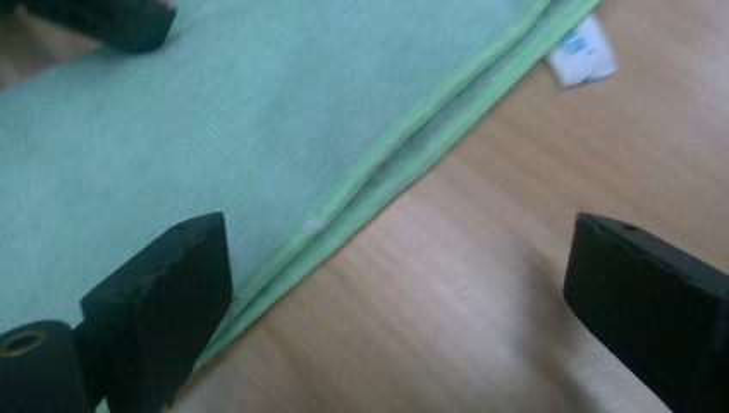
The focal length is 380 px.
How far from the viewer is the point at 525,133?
12.6cm

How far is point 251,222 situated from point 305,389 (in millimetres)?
51

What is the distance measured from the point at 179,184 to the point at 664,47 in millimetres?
181

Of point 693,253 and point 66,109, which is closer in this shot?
point 693,253

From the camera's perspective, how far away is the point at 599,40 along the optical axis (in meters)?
0.14

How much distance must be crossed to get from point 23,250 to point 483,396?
0.15 metres

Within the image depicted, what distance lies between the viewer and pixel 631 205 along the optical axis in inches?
4.48

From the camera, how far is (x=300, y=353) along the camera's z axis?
103 millimetres

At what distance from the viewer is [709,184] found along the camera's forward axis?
0.12m

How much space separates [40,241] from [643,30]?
0.23 m

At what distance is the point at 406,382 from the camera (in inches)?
3.86

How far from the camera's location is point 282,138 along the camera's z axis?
12.6 cm

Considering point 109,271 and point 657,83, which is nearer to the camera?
point 109,271

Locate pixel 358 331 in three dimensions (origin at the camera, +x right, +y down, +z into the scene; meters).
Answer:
(-0.002, 0.035, 0.104)

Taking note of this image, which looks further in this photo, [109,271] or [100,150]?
[100,150]

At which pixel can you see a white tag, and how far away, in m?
(581, 49), 0.136 m

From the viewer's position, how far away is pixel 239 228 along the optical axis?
116 millimetres

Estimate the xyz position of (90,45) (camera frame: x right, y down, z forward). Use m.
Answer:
(-0.114, -0.067, 0.155)
